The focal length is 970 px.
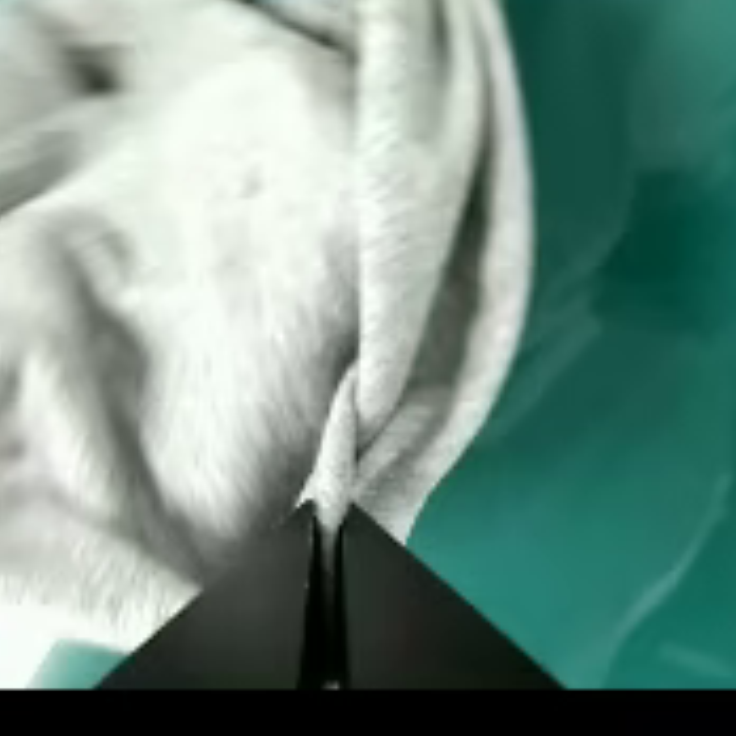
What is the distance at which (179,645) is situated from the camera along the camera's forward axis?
0.11 meters

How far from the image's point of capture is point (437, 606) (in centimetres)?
12.7

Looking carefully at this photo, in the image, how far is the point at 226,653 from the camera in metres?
0.11

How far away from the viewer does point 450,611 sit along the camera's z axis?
0.414 ft

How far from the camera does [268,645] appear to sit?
111 millimetres
